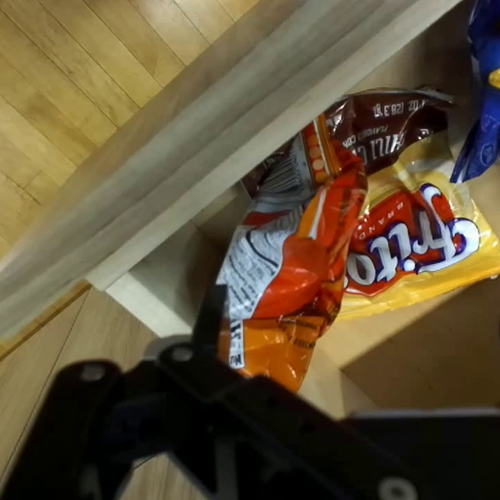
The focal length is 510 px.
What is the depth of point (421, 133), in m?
0.248
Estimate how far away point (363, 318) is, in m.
0.314
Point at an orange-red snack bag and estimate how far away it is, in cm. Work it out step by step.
Position in the image: (282, 271)
Edges: (238, 228), (345, 268)
Size in the image = sqrt((345 - 238)**2 + (268 - 228)**2) = 114 px
Actual size ~ 5.0 cm
Depth = focal length * actual size / size in the image = 510 * 5.0 / 114 = 22.4 cm
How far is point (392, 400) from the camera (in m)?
0.343
